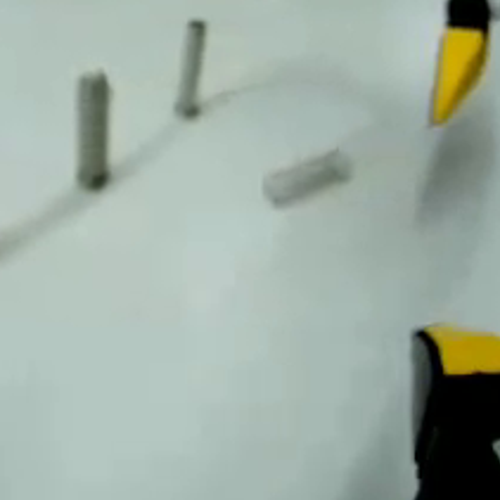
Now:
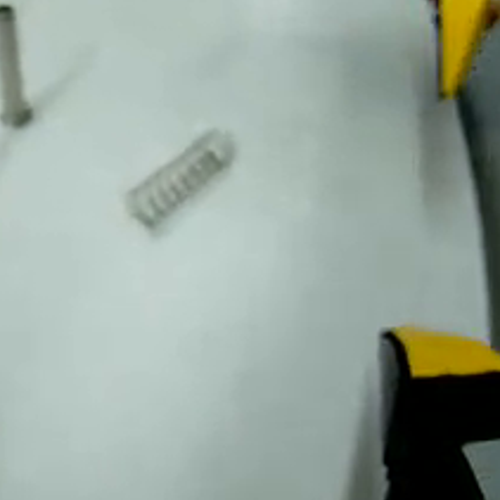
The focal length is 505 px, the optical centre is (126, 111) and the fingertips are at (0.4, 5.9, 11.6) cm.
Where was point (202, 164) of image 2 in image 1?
[323, 175]
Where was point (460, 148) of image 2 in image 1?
out of view
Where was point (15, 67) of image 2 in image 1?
[196, 70]
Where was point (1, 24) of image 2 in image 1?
[193, 35]
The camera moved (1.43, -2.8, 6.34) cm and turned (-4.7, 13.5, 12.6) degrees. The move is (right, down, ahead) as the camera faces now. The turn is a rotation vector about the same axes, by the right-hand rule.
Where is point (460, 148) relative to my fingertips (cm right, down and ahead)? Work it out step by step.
Same point in image 1: out of view, so can't triangulate
Estimated depth ~ 22.1 cm
Right of the camera ~ 17.4 cm
Down from the camera ~ 1.9 cm
Offset = (right, down, depth) - fingertips = (17.4, 1.9, 22.1) - (0.4, 5.9, 11.6) = (17.0, -4.0, 10.5) cm
Between the fingers? no
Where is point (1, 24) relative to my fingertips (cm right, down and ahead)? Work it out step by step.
Same point in image 1: (193, 35)
Lens distortion: too large to triangulate
Estimated depth ~ 20.8 cm
Right of the camera ~ -5.3 cm
Down from the camera ~ -3.7 cm
Offset = (right, down, depth) - fingertips = (-5.3, -3.7, 20.8) - (0.4, 5.9, 11.6) = (-5.7, -9.6, 9.2) cm
Between the fingers? no
